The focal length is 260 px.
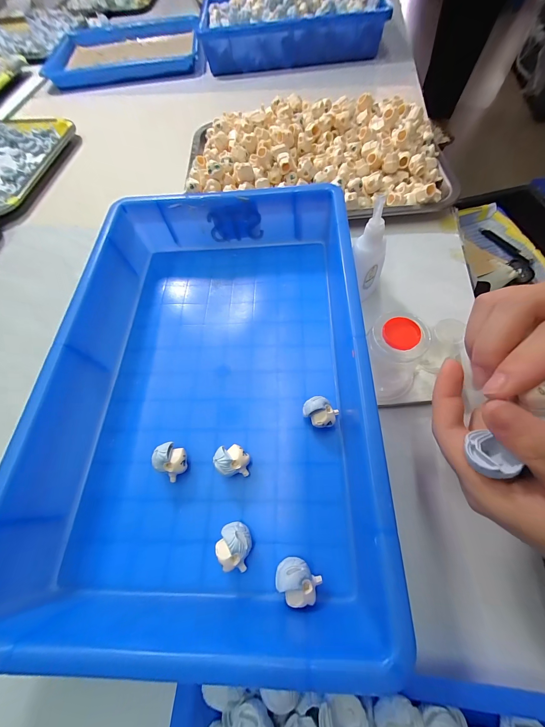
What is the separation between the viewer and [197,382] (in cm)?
24.9

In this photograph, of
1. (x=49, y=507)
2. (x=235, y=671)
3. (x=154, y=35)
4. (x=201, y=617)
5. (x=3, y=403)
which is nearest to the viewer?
(x=235, y=671)

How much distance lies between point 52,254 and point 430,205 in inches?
18.99

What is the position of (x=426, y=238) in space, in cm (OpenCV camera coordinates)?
(18.8, -15.2, 31.3)

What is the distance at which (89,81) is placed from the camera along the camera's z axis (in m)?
0.56

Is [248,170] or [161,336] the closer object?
[161,336]

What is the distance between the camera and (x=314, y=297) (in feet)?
0.92

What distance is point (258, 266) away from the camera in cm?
31.1

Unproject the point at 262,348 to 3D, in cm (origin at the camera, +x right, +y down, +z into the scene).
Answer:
(-1.0, -1.4, 25.9)

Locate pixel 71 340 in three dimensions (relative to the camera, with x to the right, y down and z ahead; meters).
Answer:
(-0.164, -0.018, 0.214)

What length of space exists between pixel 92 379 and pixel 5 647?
0.543 ft

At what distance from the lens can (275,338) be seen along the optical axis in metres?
0.26

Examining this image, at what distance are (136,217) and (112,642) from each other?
355 millimetres

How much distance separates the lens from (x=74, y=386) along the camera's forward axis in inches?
8.48

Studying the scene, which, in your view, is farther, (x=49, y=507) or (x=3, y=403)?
(x=3, y=403)

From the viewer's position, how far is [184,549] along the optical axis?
0.619 feet

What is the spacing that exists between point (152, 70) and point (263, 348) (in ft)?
2.28

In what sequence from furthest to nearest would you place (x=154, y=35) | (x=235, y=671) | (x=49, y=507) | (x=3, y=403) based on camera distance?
1. (x=154, y=35)
2. (x=3, y=403)
3. (x=49, y=507)
4. (x=235, y=671)

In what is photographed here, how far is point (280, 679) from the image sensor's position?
4.51 inches

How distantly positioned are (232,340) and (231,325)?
0.02m

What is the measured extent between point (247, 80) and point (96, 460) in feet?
2.41

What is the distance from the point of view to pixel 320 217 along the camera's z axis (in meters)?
0.29

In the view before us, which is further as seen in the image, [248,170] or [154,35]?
[154,35]
